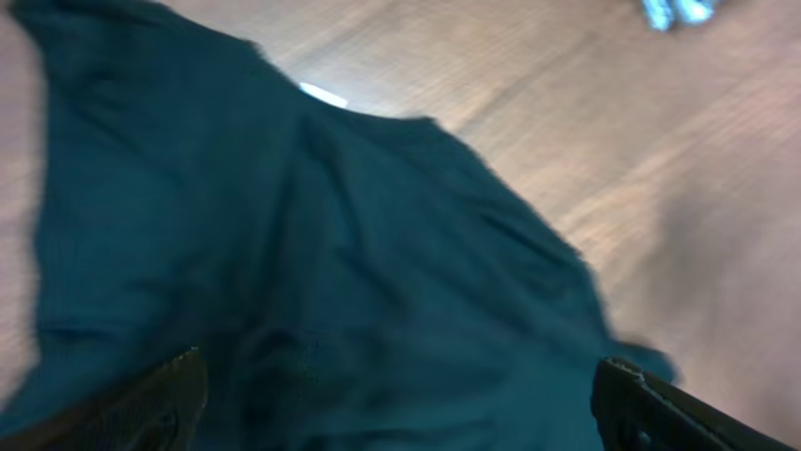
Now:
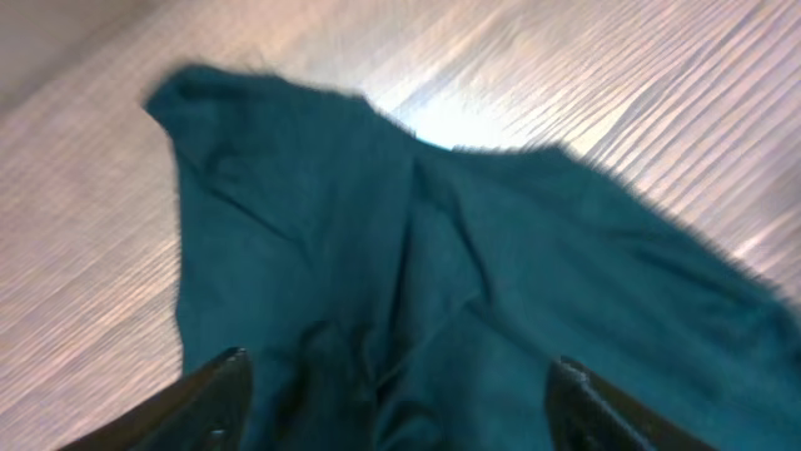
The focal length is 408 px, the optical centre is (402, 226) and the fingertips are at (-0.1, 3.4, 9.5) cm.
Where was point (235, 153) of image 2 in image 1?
[114, 78]
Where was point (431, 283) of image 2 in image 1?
[305, 228]
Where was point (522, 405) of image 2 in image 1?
[377, 337]
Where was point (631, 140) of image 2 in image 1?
[491, 126]
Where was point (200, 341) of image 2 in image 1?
[63, 268]
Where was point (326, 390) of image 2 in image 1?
[197, 320]
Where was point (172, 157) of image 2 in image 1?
[39, 70]
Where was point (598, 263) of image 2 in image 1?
[452, 223]
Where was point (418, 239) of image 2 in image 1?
[298, 187]
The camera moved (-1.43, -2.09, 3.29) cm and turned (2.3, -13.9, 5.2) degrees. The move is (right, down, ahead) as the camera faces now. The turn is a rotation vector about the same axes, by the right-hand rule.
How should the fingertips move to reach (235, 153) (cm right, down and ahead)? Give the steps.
Match in image 1: (114, 78)
Lens distortion: small
Corrected for the turn = (114, 78) rotated by (-2.3, 13.9, -5.2) degrees = (236, 132)
Shift in y = 132 - 153 = -21 px
Pixels from centre = 132 - 226 = -94 px
Depth = (focal length * move down - pixels from centre * move ahead) / shift = (408 * (-2.09) - (-94) * 3.29) / (-21) = (-852.72 - (-309.26)) / (-21) = -543.46 / (-21) = 25.9 cm
Right of the camera = (x - centre x) * depth / focal length = (235 - 402) * 25.9 / 408 = -10.6 cm
Down from the camera = (y - centre y) * depth / focal length = (153 - 226) * 25.9 / 408 = -4.6 cm
Offset = (right, down, depth) - fingertips = (-10.6, -4.6, 25.9) - (-0.1, 3.4, 9.5) = (-10.5, -8.0, 16.4) cm
Is that point where the fingertips would close? no
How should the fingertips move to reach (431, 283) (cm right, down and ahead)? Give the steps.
Match in image 1: (305, 228)
Lens distortion: small
Corrected for the turn = (305, 228) rotated by (-2.3, 13.9, -5.2) degrees = (407, 248)
Shift in y = 248 - 283 = -35 px
Pixels from centre = 248 - 226 = 22 px
Depth = (focal length * move down - pixels from centre * move ahead) / shift = (408 * (-2.09) - 22 * 3.29) / (-35) = (-852.72 - 72.38) / (-35) = -925.1 / (-35) = 26.4 cm
Right of the camera = (x - centre x) * depth / focal length = (431 - 402) * 26.4 / 408 = 1.9 cm
Down from the camera = (y - centre y) * depth / focal length = (283 - 226) * 26.4 / 408 = 3.7 cm
Offset = (right, down, depth) - fingertips = (1.9, 3.7, 26.4) - (-0.1, 3.4, 9.5) = (2.0, 0.3, 16.9) cm
Is that point where the fingertips would close? no
